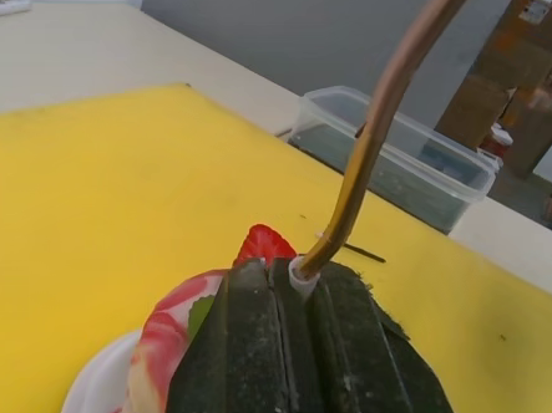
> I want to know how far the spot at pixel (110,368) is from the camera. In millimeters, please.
191
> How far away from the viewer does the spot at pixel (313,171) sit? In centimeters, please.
47.8
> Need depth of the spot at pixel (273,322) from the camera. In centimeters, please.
6.8
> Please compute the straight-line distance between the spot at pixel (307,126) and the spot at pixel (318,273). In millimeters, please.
450
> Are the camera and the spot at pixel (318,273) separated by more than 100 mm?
no
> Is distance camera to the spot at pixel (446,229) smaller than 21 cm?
no
